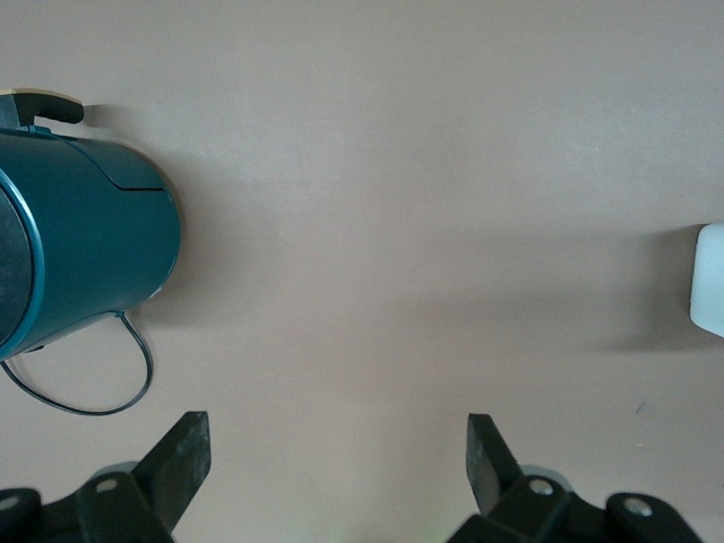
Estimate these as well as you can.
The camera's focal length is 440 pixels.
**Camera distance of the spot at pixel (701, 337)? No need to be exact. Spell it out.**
sixty-one centimetres

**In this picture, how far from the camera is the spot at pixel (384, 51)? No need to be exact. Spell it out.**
fifty-five centimetres

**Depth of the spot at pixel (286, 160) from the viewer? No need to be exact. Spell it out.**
fifty-eight centimetres

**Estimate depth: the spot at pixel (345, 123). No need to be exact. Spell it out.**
fifty-seven centimetres

